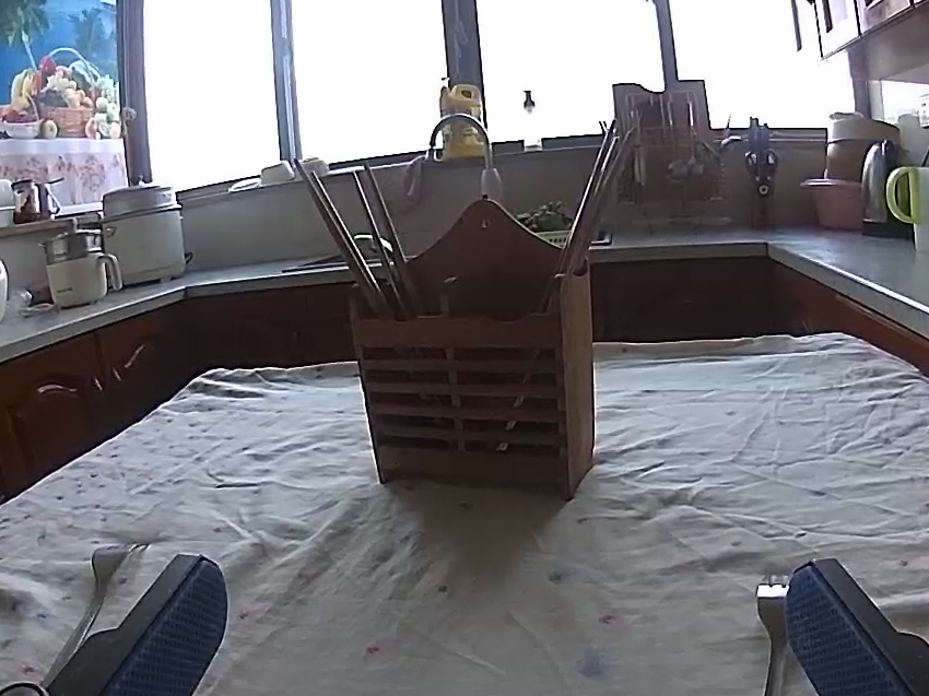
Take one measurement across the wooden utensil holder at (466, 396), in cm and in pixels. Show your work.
Real size: about 15.3 cm
Opposite edges: (366, 410), (592, 382)
Apparent size = sqrt((592 - 366)^2 + (410 - 382)^2) = 228 px
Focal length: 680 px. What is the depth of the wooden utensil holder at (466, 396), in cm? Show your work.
Distance = focal length * real size / apparent size = 680 * 15.3 / 228 = 45.6 cm
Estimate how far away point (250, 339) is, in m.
1.603
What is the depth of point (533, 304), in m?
0.448
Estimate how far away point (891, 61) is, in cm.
144.3
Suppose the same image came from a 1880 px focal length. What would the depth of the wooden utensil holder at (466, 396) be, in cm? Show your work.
Distance = focal length * real size / apparent size = 1880 * 15.3 / 228 = 126.2 cm
